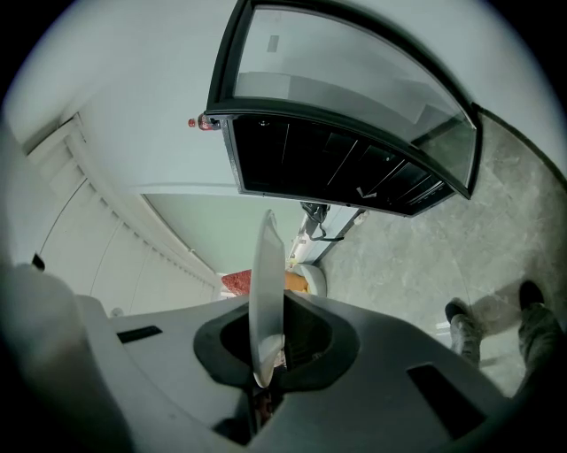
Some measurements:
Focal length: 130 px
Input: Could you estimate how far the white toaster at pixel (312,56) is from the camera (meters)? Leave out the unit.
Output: No white toaster in this image.
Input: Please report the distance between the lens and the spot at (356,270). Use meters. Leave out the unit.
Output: 1.27
